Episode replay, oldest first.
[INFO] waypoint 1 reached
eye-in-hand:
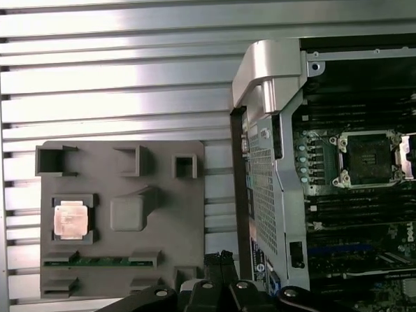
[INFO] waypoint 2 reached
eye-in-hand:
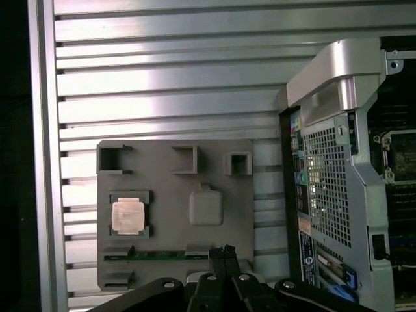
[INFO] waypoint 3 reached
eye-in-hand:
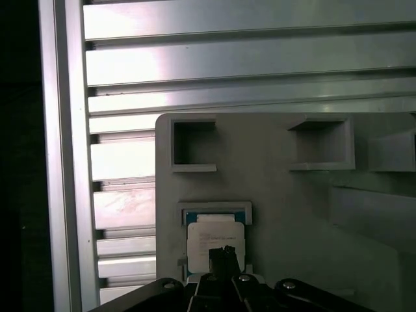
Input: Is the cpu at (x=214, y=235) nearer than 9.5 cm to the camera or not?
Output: no
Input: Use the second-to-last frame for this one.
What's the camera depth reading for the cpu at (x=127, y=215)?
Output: I'd estimate 34.4 cm.
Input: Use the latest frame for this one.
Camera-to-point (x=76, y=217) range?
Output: Depth: 21.4 cm.
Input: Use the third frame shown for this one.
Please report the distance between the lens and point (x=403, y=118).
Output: The camera is 21.7 cm from point (x=403, y=118).
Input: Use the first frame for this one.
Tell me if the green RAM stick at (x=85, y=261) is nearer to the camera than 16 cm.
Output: no
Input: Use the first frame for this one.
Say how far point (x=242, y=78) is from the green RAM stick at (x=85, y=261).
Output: Approximately 29.5 cm.
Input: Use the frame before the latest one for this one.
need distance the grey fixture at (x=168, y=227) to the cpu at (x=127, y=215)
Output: Somewhere around 5.8 cm.
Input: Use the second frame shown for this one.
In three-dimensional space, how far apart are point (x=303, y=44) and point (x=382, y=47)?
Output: It's about 19.0 cm.
